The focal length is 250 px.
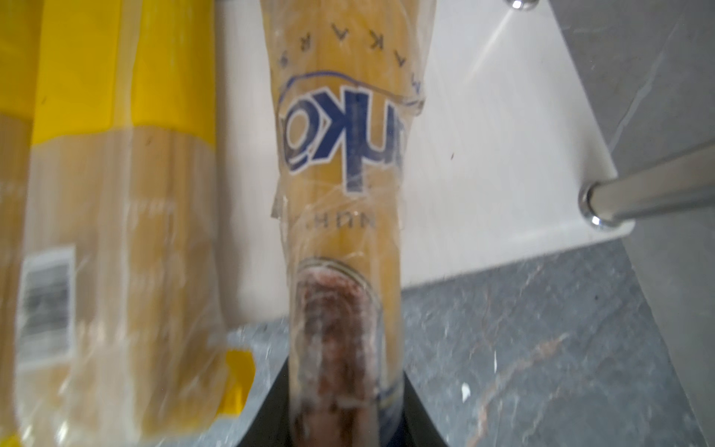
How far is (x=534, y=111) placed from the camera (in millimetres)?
171

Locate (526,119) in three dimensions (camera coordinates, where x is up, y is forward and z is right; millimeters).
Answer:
(66, 169, 125)

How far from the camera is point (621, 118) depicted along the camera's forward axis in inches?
10.18

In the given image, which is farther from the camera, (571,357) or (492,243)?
(571,357)

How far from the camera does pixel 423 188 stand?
0.508ft

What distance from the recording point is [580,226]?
0.158m

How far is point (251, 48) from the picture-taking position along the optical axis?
16.2cm

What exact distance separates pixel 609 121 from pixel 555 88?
0.165 metres

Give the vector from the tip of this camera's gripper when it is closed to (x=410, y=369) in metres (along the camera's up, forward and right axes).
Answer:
(-0.057, 0.102, 0.054)

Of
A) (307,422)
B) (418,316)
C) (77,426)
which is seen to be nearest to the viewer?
(307,422)

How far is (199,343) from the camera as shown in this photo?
0.102 metres

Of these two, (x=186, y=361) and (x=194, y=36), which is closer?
(x=186, y=361)

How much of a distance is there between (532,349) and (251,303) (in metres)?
0.225

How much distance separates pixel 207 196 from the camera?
11.8 cm

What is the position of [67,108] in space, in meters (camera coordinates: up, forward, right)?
(0.048, 0.110, -0.121)

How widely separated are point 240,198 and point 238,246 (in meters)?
0.026

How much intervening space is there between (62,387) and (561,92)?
11.87 inches

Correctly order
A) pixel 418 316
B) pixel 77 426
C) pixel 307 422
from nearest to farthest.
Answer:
1. pixel 307 422
2. pixel 77 426
3. pixel 418 316

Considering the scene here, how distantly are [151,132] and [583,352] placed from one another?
0.331 metres

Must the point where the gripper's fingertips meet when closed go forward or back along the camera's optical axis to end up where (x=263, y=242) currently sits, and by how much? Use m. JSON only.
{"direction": "forward", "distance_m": 0.047}

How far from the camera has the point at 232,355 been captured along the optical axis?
0.116 m

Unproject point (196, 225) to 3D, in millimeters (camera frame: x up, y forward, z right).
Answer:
(-1, 110, -64)

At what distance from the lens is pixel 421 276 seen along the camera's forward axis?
0.145 m

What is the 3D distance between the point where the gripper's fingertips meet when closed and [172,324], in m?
0.065

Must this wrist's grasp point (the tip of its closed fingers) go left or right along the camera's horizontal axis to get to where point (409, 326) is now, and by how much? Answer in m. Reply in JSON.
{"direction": "right", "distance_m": 0.055}

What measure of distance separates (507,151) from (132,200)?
20.6 centimetres

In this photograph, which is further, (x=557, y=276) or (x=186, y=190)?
(x=557, y=276)
